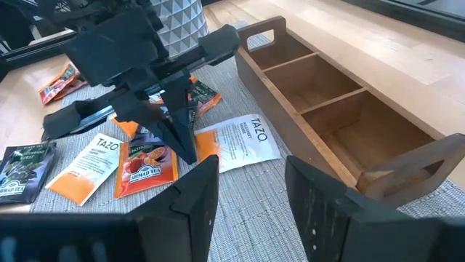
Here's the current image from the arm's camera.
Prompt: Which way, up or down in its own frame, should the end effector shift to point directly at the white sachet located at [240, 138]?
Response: down

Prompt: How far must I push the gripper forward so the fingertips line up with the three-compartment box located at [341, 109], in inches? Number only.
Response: 3.8

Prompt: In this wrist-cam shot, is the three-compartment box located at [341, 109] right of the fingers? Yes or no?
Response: Yes

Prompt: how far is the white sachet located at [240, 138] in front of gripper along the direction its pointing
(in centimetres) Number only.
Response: 13.5

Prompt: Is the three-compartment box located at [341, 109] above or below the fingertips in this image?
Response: Above

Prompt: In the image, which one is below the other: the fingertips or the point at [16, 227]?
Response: The point at [16, 227]

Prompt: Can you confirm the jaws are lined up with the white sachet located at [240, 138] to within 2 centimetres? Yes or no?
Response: No

